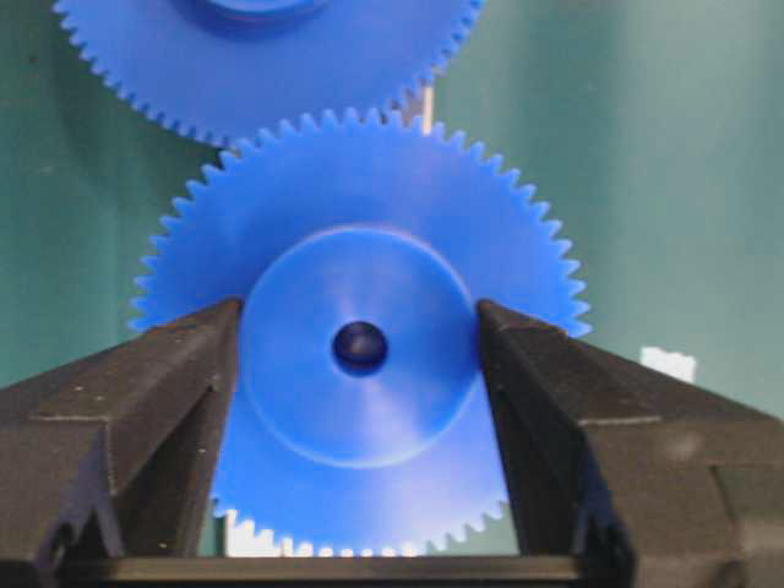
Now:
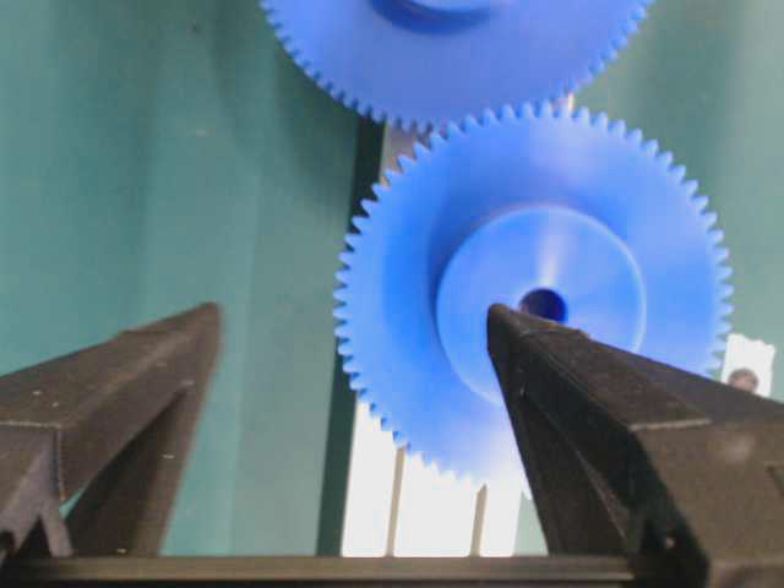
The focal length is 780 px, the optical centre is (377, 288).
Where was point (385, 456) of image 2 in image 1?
hidden
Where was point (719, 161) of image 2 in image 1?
[615, 155]
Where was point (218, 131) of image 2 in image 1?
[65, 169]
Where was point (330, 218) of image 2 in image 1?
hidden
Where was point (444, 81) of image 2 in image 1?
[267, 95]
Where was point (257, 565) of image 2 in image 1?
on the gripper
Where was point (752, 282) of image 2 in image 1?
[663, 287]
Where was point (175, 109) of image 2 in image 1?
[18, 149]
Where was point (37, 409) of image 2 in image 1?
on the gripper
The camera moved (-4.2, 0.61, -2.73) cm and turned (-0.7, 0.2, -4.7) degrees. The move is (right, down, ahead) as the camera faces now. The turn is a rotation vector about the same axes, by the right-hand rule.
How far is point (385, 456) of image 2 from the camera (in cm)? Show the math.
Match in image 1: hidden, so can't triangulate
Estimated depth: about 26.4 cm
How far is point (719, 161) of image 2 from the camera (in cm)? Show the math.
Match in image 1: (615, 155)
Lens distortion: small
Without the rotation = (615, 155) rotated by (0.7, -0.2, 4.7) degrees = (623, 165)
Disparity in x = 623 - 719 = -96 px
Pixels from centre = 623 - 377 = 246 px
Depth = (focal length * move right - pixels from centre * move ahead) / disparity = (780 * (-4.2) - 246 * (-2.73)) / (-96) = (-3276 - (-671.58)) / (-96) = -2604.42 / (-96) = 27.1 cm
